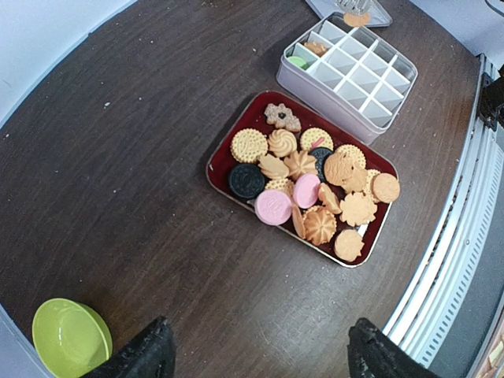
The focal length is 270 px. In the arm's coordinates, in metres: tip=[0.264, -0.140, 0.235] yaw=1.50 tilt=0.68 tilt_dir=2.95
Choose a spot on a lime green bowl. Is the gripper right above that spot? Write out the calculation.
Lime green bowl: at (72, 339)
Going straight down, the gripper lands at: (243, 286)
Offset right in the image ~ -0.227 m
Offset up in the image ~ -0.089 m
Image right, in the arm's axes = (cos(yaw), sin(yaw)) = (cos(1.50), sin(1.50)) = (0.071, 0.997)
Image up, in the arm's axes = (-sin(yaw), cos(yaw)) = (-0.997, 0.071)
Move = offset right * image right + offset up * image up = -0.227 * (0.071, 0.997) + (-0.089) * (-0.997, 0.071) = (0.073, -0.233) m
Goal = tip + move = (0.264, -0.140) + (0.073, -0.233) = (0.337, -0.373) m
Length of the move = sqrt(0.073**2 + (-0.233)**2) = 0.244 m
Lined up (within 0.02 m)? 0.244 >= 0.02, so no
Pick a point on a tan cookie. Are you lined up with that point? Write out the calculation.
Tan cookie: at (386, 187)
Going straight down, the gripper lands at: (243, 286)
Offset right in the image ~ 0.194 m
Offset up in the image ~ 0.127 m
Image right, in the arm's axes = (cos(yaw), sin(yaw)) = (cos(1.50), sin(1.50)) = (0.071, 0.997)
Image up, in the arm's axes = (-sin(yaw), cos(yaw)) = (-0.997, 0.071)
Move = offset right * image right + offset up * image up = 0.194 * (0.071, 0.997) + 0.127 * (-0.997, 0.071) = (-0.113, 0.202) m
Goal = tip + move = (0.264, -0.140) + (-0.113, 0.202) = (0.151, 0.062) m
Length of the move = sqrt((-0.113)**2 + 0.202**2) = 0.231 m
Lined up (within 0.02 m)? 0.231 >= 0.02, so no
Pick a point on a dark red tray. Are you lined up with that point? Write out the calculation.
Dark red tray: at (221, 163)
Going straight down, the gripper lands at: (243, 286)
Offset right in the image ~ -0.031 m
Offset up in the image ~ 0.154 m
Image right, in the arm's axes = (cos(yaw), sin(yaw)) = (cos(1.50), sin(1.50)) = (0.071, 0.997)
Image up, in the arm's axes = (-sin(yaw), cos(yaw)) = (-0.997, 0.071)
Move = offset right * image right + offset up * image up = -0.031 * (0.071, 0.997) + 0.154 * (-0.997, 0.071) = (-0.156, -0.020) m
Goal = tip + move = (0.264, -0.140) + (-0.156, -0.020) = (0.108, -0.160) m
Length of the move = sqrt((-0.156)**2 + (-0.020)**2) = 0.157 m
Lined up (within 0.02 m)? 0.157 >= 0.02, so no
